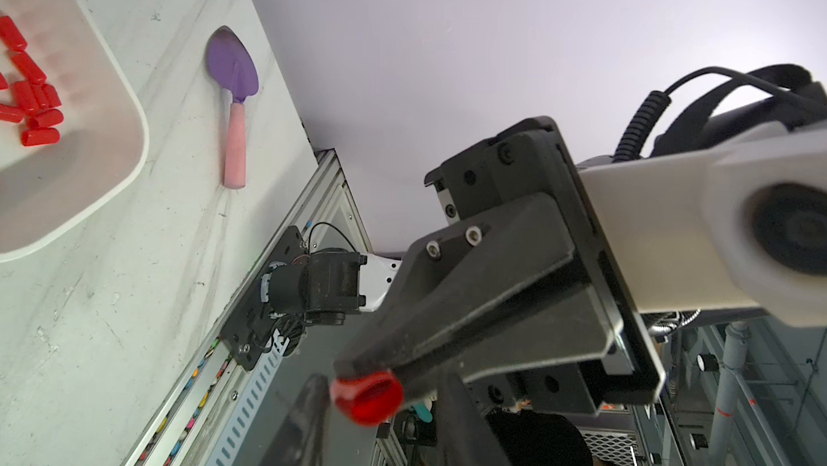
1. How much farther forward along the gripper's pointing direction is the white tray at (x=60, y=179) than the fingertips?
About 21.3 centimeters along the axis.
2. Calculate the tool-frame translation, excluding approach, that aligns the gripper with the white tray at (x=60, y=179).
Go 26.4 centimeters left and 5.4 centimeters down.
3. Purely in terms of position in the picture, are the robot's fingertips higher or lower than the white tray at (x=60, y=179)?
The robot's fingertips are lower in the picture.
